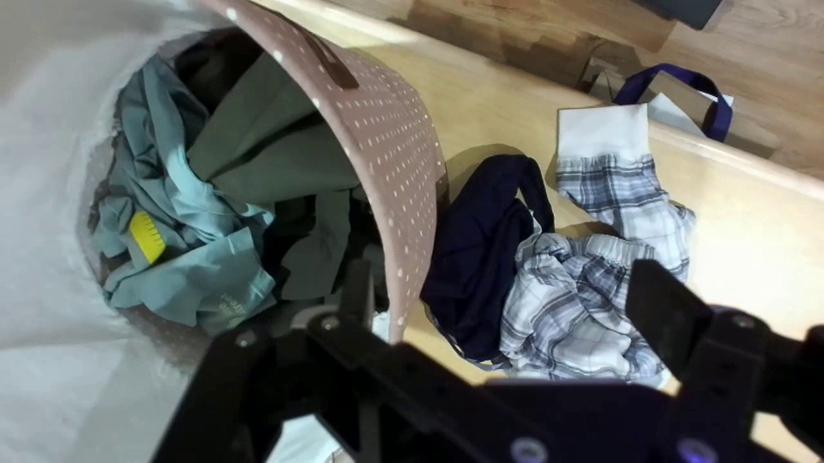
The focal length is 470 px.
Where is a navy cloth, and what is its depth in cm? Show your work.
Position in the image: (479, 257)
Edge pixels: (446, 339), (525, 156)
Size in pixels = sqrt((525 - 446)^2 + (339 - 156)^2) = 199 px
Physical size ≈ 27.4 cm
Depth = focal length * physical size / size in pixels = 470 * 27.4 / 199 = 64.7 cm
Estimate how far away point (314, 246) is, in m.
0.52
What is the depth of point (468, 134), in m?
0.68
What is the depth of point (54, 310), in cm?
44.0
